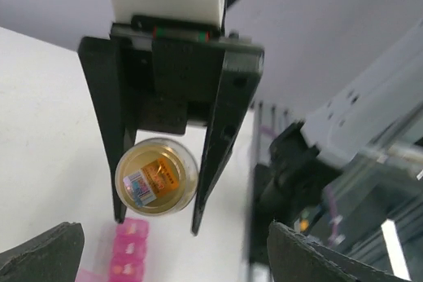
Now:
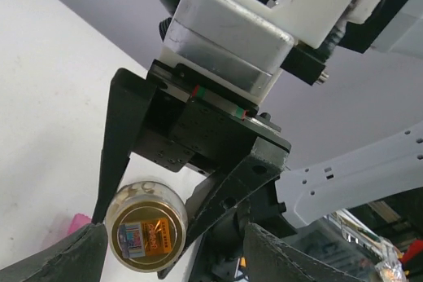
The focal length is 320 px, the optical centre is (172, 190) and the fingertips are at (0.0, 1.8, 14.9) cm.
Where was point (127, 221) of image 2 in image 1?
[128, 172]
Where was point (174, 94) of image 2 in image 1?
[140, 47]
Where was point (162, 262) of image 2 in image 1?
[175, 200]
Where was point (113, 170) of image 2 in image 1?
[112, 139]
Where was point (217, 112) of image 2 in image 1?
[180, 44]
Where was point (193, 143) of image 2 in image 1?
[179, 91]
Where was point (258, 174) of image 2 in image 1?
[241, 88]
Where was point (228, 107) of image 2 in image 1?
[190, 37]
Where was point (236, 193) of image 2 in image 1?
[231, 118]
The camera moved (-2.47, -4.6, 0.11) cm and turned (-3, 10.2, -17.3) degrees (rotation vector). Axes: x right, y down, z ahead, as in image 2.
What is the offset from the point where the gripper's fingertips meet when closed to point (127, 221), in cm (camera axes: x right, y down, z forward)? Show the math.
Same point in image 1: (128, 172)
Lens distortion: small
With the camera's turn undone = (128, 172) rotated by (3, -10.2, 17.3) degrees = (79, 133)
Disparity in y = 133 − 221 = -88 px
Pixels from centre = 133 − 190 = -57 px
Depth = (focal length × move down − pixels from centre × move ahead) / disparity = (320 × (-4.6) − (-57) × 0.11) / (-88) = (-1472 − (-6.27)) / (-88) = -1465.73 / (-88) = 16.7 cm
Right of the camera = (x − centre x) × depth / focal length = (127 − 172) × 16.7 / 320 = -2.3 cm
Down from the camera = (y − centre y) × depth / focal length = (221 − 190) × 16.7 / 320 = 1.6 cm
Offset = (right, down, depth) − fingertips = (-2.3, 1.6, 16.7) − (0.0, 1.8, 14.9) = (-2.3, -0.2, 1.8) cm
Between the fingers? maybe
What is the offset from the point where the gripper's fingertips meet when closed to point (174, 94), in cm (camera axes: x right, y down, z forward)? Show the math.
Same point in image 1: (140, 47)
Lens distortion: small
With the camera's turn undone = (140, 47) rotated by (3, -10.2, 17.3) degrees = (130, 11)
Disparity in y = 11 − 94 = -83 px
Pixels from centre = 11 − 190 = -179 px
Depth = (focal length × move down − pixels from centre × move ahead) / disparity = (320 × (-4.6) − (-179) × 0.11) / (-83) = (-1472 − (-19.69)) / (-83) = -1452.31 / (-83) = 17.5 cm
Right of the camera = (x − centre x) × depth / focal length = (174 − 172) × 17.5 / 320 = 0.1 cm
Down from the camera = (y − centre y) × depth / focal length = (94 − 190) × 17.5 / 320 = -5.2 cm
Offset = (right, down, depth) − fingertips = (0.1, -5.2, 17.5) − (0.0, 1.8, 14.9) = (0.1, -7.0, 2.6) cm
Between the fingers? no
